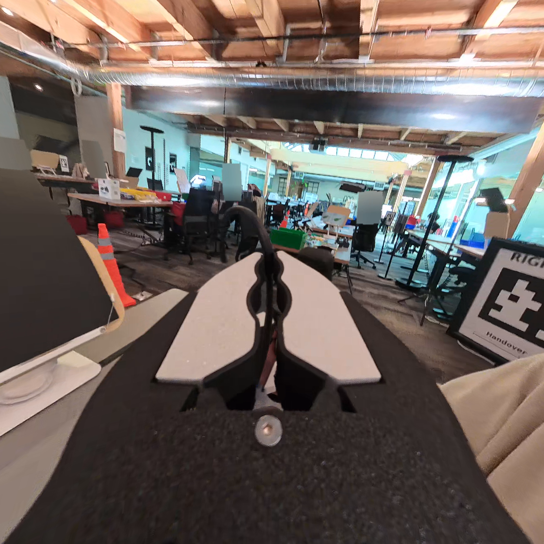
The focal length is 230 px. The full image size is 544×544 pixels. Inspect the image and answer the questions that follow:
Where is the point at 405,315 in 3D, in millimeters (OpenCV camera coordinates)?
(1563, 507, 2677)

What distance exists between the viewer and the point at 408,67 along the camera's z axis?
2981mm

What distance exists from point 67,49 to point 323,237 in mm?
5904

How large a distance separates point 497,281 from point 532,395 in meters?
0.392

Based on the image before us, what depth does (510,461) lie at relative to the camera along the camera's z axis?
304 millimetres

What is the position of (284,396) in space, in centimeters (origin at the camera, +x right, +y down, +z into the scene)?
(1.4, 14.1, 25.8)

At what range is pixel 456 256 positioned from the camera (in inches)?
101.77

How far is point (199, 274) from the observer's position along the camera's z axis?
2.952 metres

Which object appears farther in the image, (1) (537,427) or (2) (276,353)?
(1) (537,427)

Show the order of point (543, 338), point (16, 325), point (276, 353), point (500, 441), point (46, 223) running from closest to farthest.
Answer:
1. point (276, 353)
2. point (500, 441)
3. point (16, 325)
4. point (46, 223)
5. point (543, 338)

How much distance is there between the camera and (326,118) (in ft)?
12.543

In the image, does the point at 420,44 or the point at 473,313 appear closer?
the point at 473,313

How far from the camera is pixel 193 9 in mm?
3240

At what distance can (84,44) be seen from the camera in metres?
3.830

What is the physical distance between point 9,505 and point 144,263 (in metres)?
3.032

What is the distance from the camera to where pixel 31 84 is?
15.669ft
